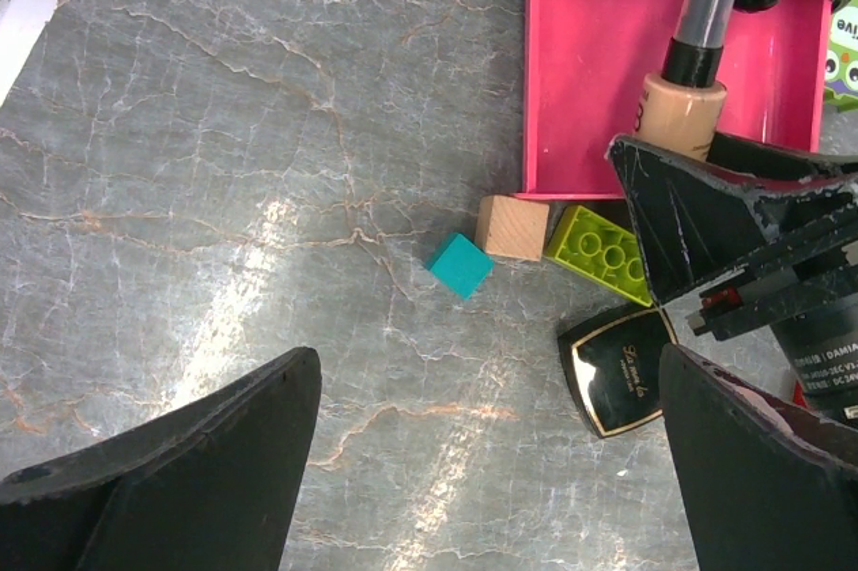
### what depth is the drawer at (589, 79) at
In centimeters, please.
32 cm

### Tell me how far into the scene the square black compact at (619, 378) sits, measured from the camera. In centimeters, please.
33 cm

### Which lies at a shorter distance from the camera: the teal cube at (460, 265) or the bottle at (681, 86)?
the bottle

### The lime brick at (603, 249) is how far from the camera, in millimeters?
321 mm

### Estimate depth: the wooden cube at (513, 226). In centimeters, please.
30 cm

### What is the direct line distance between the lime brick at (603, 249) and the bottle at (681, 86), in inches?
4 in

